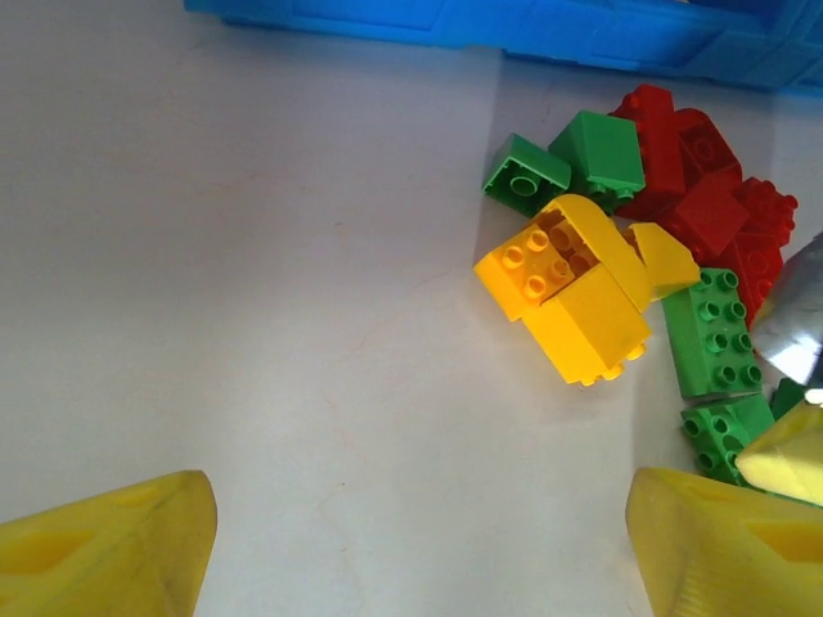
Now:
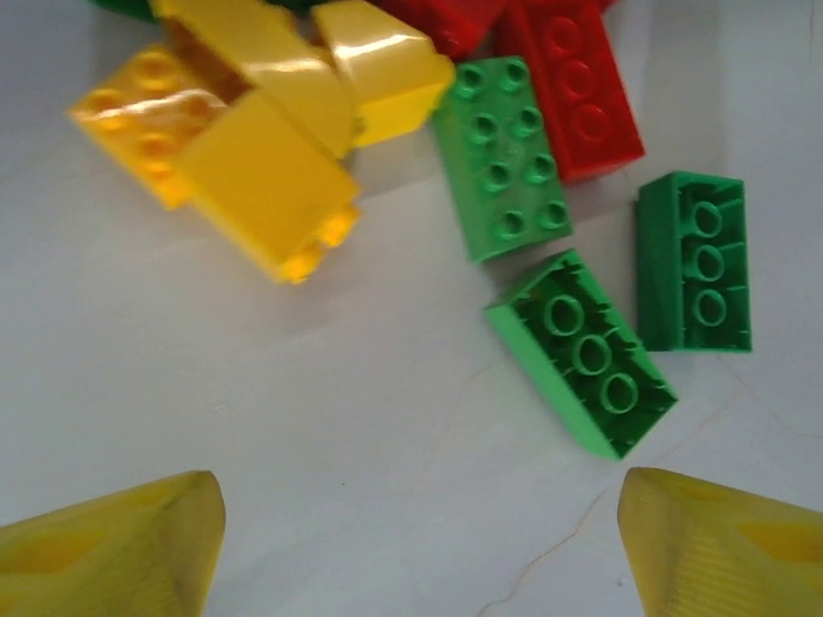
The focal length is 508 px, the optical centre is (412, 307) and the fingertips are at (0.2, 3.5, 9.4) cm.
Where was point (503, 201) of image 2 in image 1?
[721, 359]
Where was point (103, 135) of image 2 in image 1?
[503, 271]
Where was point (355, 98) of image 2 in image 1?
[650, 279]
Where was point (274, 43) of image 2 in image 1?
[610, 238]
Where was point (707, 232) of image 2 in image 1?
out of view
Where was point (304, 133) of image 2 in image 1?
[624, 293]
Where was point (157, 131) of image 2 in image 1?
[538, 275]
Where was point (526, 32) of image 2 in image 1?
[738, 256]
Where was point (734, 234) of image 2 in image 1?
out of view
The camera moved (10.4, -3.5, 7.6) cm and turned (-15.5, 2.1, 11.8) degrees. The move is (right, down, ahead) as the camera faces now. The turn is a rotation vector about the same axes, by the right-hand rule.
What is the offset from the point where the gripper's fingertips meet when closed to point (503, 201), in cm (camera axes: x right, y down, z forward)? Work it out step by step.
In image 1: (721, 359)
Lens distortion: small
With the camera's turn undone = (721, 359) rotated by (15.5, -2.1, -11.8) degrees = (693, 159)
Parallax in x = 693 − 503 = 190 px
Pixels from centre = 693 − 412 = 281 px
Depth = (focal length × move right − pixels from centre × move ahead) / parallax = (508 × 10.4 − 281 × 7.6) / 190 = (5283.2 − 2135.6) / 190 = 3147.6 / 190 = 16.6 cm
Right of the camera = (x − centre x) × depth / focal length = (503 − 412) × 16.6 / 508 = 3.0 cm
Down from the camera = (y − centre y) × depth / focal length = (201 − 307) × 16.6 / 508 = -3.5 cm
Offset = (right, down, depth) − fingertips = (3.0, -3.5, 16.6) − (0.2, 3.5, 9.4) = (2.8, -7.0, 7.2) cm
Is that point where the fingertips would close? no
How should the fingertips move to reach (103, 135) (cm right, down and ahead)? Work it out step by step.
In image 1: (503, 271)
Lens distortion: small
With the camera's turn undone = (503, 271) rotated by (15.5, -2.1, -11.8) degrees = (465, 111)
Parallax in x = 465 − 103 = 362 px
Pixels from centre = 465 − 412 = 53 px
Depth = (focal length × move right − pixels from centre × move ahead) / parallax = (508 × 10.4 − 53 × 7.6) / 362 = (5283.2 − 402.8) / 362 = 4880.4 / 362 = 13.5 cm
Right of the camera = (x − centre x) × depth / focal length = (103 − 412) × 13.5 / 508 = -8.2 cm
Down from the camera = (y − centre y) × depth / focal length = (135 − 307) × 13.5 / 508 = -4.6 cm
Offset = (right, down, depth) − fingertips = (-8.2, -4.6, 13.5) − (0.2, 3.5, 9.4) = (-8.4, -8.1, 4.1) cm
Is that point where the fingertips would close? no
